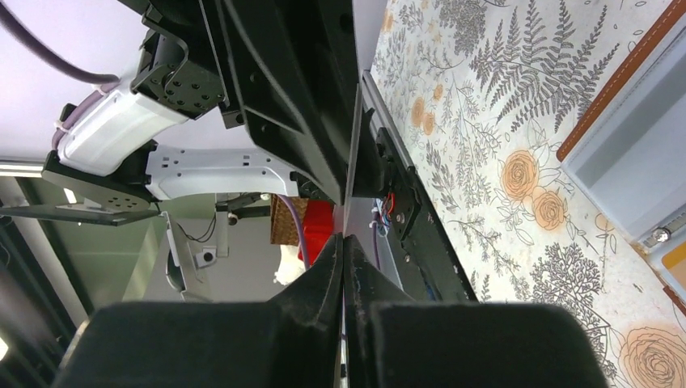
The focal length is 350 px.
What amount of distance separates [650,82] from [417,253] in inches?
12.06

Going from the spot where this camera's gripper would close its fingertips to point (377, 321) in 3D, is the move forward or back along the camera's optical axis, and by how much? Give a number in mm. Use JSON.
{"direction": "back", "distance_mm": 116}

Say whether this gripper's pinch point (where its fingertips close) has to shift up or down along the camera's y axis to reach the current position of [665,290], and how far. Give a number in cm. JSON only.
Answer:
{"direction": "down", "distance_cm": 2.7}

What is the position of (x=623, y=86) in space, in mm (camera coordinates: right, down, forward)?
(150, -61, 187)

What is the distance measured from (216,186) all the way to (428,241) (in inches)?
11.05

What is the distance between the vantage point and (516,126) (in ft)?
0.919

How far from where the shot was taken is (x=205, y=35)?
0.259 m

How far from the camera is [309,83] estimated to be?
160 millimetres

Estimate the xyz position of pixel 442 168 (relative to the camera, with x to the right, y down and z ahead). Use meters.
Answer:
(0.109, -0.033, 0.393)

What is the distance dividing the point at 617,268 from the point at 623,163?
0.061 metres

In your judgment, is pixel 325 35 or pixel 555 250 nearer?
pixel 325 35

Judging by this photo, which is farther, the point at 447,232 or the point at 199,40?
the point at 447,232

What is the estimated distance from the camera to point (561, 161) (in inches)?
9.09

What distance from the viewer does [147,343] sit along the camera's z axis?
3.0 cm

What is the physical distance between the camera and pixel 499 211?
0.972 ft

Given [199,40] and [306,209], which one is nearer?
[199,40]

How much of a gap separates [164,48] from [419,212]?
1.058 ft

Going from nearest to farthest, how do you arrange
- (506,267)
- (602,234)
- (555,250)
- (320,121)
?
(320,121), (602,234), (555,250), (506,267)

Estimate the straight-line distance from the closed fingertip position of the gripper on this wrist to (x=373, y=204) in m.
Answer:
0.472

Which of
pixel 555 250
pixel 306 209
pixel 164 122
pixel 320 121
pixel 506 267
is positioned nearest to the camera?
pixel 320 121

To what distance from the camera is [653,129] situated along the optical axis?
0.166m

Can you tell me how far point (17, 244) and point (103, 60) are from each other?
2953 millimetres

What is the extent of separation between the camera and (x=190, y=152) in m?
0.461

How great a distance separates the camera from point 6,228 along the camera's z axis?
257.6cm

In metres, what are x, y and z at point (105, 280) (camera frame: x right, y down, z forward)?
(-2.170, 0.748, 3.120)

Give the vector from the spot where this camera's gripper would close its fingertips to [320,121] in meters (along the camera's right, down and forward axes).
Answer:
(-0.011, -0.053, 0.010)

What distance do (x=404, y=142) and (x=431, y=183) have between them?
0.109m
